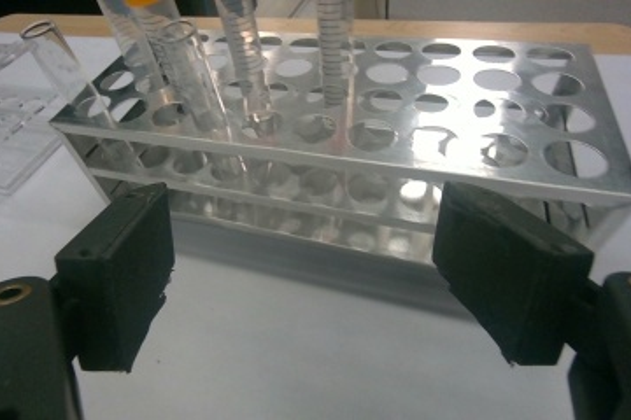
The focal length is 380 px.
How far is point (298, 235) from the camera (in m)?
0.193
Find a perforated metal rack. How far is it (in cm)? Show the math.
Location: (484, 112)
Opposite edges: (66, 137), (629, 157)
Size in the image = √((629 - 66)² + (157 - 137)²) = 563 px
Physical size ≈ 24.2 cm
Distance from the camera = focal length × physical size / size in the image = 380 × 24.2 / 563 = 16.3 cm
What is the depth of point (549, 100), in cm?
15.3
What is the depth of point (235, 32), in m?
0.182
